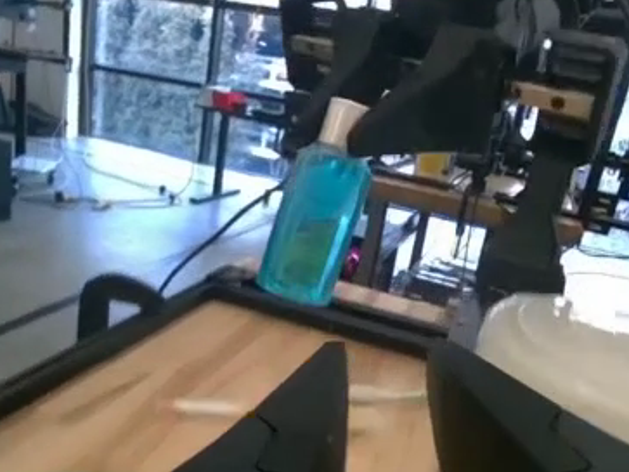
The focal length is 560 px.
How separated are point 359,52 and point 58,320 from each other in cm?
241.6

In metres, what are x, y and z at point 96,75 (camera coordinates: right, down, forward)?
(-1.991, -1.462, 5.296)

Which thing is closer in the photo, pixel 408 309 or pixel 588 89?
pixel 588 89

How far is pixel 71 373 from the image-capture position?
50.1 centimetres

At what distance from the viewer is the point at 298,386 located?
3.20 inches

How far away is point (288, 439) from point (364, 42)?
23.9cm

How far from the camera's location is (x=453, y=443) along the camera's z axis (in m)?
0.086

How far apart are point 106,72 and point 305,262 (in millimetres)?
5555

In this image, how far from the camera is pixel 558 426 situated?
0.068 meters

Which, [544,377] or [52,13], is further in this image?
[52,13]

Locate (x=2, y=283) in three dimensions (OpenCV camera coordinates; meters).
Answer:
(-1.450, 0.225, 2.663)

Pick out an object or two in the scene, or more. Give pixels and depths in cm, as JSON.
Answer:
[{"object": "blue bottle", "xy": [312, 224], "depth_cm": 24.4}]

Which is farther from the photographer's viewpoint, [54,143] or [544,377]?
[54,143]

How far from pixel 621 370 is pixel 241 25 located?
4959mm

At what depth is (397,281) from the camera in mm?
2665

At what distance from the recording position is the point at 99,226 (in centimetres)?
365.2

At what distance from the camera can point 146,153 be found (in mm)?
5302

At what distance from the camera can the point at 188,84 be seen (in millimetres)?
4995
